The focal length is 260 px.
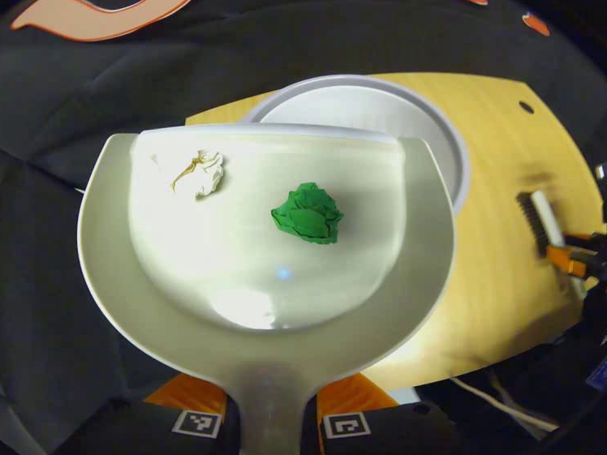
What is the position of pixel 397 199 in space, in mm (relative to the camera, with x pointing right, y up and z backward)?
(66, 23, -170)

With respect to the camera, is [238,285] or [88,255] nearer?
[88,255]

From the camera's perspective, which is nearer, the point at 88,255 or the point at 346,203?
the point at 88,255

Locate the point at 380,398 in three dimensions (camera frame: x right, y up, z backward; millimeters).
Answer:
(34, -74, -76)

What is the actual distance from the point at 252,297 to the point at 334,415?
90 millimetres

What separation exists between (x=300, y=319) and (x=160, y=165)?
14.3 cm

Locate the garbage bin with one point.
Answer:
(447, 140)

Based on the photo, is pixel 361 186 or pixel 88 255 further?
pixel 361 186

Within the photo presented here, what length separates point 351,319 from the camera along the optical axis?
133 millimetres

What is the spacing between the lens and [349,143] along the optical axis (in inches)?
6.53

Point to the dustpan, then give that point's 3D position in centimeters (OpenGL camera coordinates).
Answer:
(269,271), at (-2.0, -2.9, -14.6)

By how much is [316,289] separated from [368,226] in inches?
2.22

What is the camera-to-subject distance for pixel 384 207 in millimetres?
167

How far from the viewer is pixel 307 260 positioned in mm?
151

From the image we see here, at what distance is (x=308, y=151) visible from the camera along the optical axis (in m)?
0.17

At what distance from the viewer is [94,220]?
0.11 metres

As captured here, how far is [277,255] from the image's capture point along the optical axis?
15.0 cm

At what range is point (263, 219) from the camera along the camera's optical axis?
0.15 m

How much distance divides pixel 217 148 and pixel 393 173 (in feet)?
0.41
